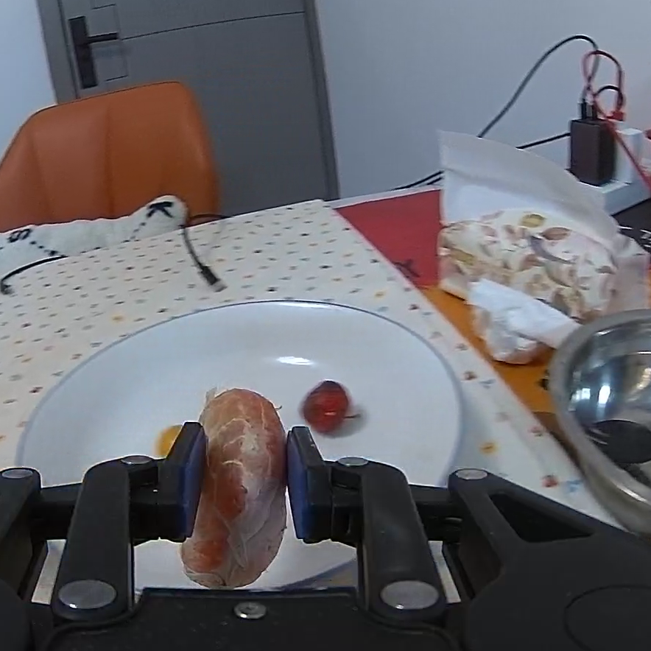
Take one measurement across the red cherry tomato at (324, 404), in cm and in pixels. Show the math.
Physical size: about 2.3 cm
Edges: (311, 390), (342, 424)
Size in pixels = sqrt((342 - 311)^2 + (424 - 390)^2) = 46 px
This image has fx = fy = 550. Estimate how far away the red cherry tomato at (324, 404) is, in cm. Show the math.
Depth = focal length * physical size / size in pixels = 550 * 2.3 / 46 = 27.5 cm
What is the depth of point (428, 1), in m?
1.050
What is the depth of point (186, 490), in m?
0.100
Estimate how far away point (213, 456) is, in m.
0.129
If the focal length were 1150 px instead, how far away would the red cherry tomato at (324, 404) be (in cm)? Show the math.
Depth = focal length * physical size / size in pixels = 1150 * 2.3 / 46 = 57.5 cm
